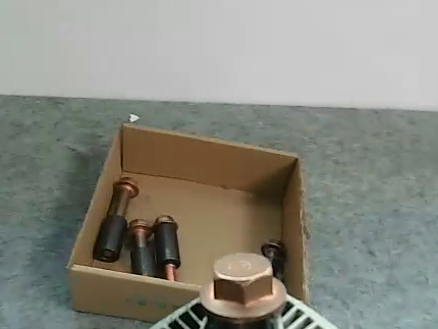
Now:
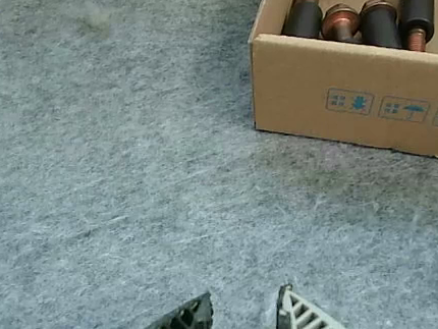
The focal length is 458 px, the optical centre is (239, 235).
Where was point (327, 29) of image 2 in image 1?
[130, 234]
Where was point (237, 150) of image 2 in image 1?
[60, 327]
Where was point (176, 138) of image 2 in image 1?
[13, 318]
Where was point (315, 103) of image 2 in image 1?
[114, 300]
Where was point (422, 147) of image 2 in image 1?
hidden
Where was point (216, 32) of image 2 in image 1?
[50, 226]
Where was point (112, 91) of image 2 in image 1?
out of view
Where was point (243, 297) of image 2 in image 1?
out of view
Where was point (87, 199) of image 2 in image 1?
out of view
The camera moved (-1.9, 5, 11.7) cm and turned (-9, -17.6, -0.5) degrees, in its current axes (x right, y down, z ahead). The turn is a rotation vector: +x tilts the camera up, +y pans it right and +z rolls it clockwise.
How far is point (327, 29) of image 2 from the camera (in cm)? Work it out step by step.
Same point in image 1: (130, 234)
Lens distortion: small
With the camera's turn undone = (130, 234) rotated by (9, 17.6, 0.5) degrees = (273, 161)
Disparity in y = 161 - 29 = 132 px
Pixels from centre = 161 - 235 = -74 px
Depth = (focal length * move down - pixels from centre * move ahead) / disparity = (458 * 5 - (-74) * 11.7) / 132 = (2290 - (-865.8)) / 132 = 3155.8 / 132 = 23.9 cm
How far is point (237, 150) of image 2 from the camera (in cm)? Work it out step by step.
Same point in image 1: (60, 327)
Lens distortion: small
With the camera's turn undone = (60, 327) rotated by (9, 17.6, 0.5) degrees = (211, 249)
Disparity in y = 249 - 150 = 99 px
Pixels from centre = 249 - 235 = 14 px
Depth = (focal length * move down - pixels from centre * move ahead) / disparity = (458 * 5 - 14 * 11.7) / 99 = (2290 - 163.8) / 99 = 2126.2 / 99 = 21.5 cm
